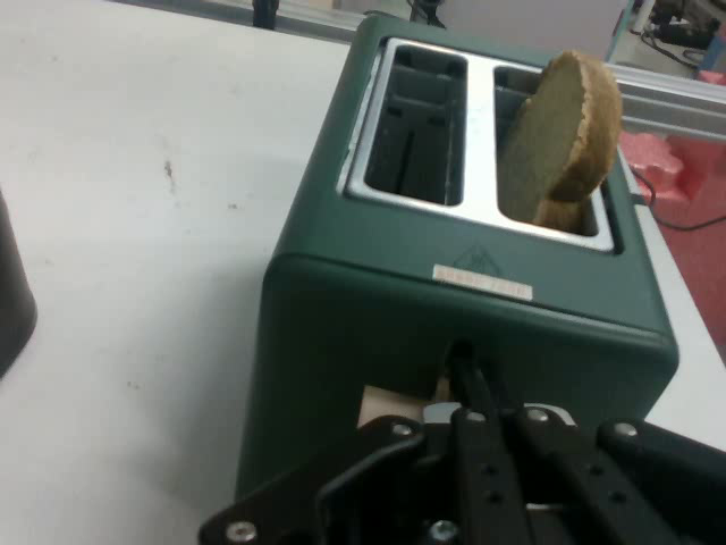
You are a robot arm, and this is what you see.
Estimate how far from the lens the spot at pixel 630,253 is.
about 231 millimetres
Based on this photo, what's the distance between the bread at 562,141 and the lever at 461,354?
about 101 millimetres
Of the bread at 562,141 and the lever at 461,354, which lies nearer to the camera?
the lever
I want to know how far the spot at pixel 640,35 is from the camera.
about 2592 millimetres
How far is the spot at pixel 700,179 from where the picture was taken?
about 1066 millimetres
